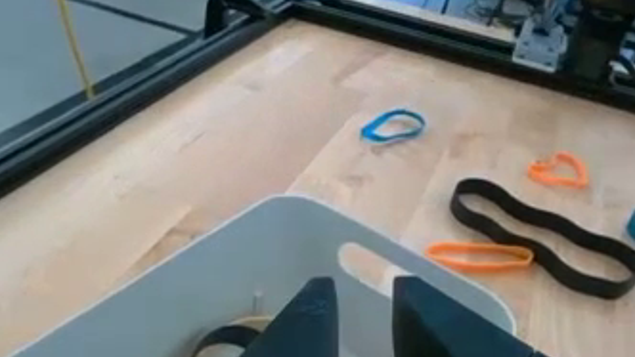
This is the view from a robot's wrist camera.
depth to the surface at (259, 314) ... 347 millimetres
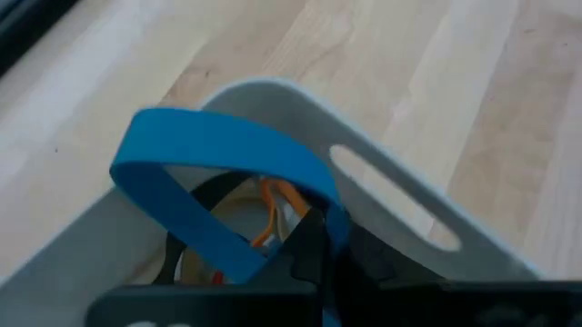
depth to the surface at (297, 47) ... 207 millimetres
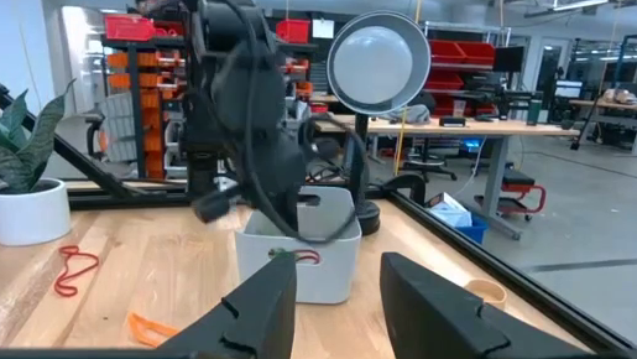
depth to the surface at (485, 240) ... 2795 millimetres
